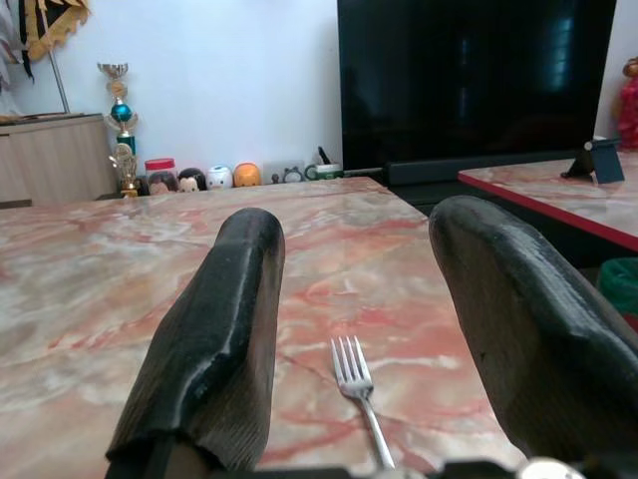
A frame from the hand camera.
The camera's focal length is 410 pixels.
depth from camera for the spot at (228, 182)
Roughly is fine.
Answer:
155 cm
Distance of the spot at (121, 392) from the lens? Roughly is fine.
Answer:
30 cm
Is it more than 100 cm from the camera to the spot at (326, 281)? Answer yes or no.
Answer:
No
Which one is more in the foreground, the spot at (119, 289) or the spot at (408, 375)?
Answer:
The spot at (408, 375)
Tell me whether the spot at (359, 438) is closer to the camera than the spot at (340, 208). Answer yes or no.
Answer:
Yes
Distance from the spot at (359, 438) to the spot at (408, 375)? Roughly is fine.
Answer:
7 cm
